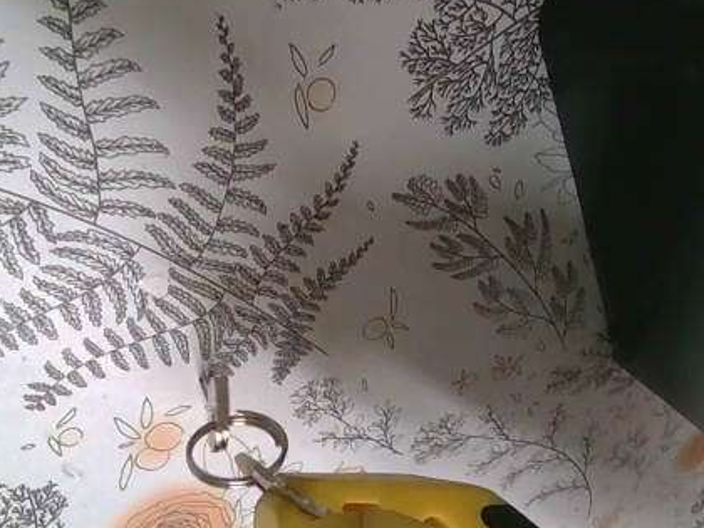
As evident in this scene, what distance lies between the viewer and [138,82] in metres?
0.13

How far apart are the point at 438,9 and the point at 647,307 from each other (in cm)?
12.0

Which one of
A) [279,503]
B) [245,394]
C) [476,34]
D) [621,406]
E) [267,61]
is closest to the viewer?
[279,503]

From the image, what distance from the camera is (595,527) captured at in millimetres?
343

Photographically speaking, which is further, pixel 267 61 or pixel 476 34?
pixel 476 34

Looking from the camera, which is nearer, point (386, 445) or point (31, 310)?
point (31, 310)

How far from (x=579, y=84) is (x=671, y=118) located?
29 millimetres

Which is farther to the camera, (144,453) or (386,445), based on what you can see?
(386,445)

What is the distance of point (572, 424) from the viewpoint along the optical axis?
0.28 m

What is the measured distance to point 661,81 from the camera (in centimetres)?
14.1

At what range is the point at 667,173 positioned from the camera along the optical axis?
158 mm

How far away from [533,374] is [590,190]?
0.08m

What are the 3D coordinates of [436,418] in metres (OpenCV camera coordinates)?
(0.030, 0.055, 0.229)

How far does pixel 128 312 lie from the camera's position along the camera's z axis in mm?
153

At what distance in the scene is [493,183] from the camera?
18.6 cm

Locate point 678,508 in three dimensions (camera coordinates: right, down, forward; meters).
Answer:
(0.198, 0.149, 0.388)

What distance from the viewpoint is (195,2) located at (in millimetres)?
127

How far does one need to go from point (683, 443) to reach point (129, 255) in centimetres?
31.3

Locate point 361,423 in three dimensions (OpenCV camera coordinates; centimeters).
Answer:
(0.3, 5.2, 21.1)

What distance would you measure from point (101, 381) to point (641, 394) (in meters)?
0.23

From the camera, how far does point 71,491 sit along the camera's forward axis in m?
0.17

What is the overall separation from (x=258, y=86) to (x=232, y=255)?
0.133 feet

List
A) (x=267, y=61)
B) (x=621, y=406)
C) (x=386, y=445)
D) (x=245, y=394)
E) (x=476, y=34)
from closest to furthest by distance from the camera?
(x=267, y=61)
(x=476, y=34)
(x=245, y=394)
(x=386, y=445)
(x=621, y=406)
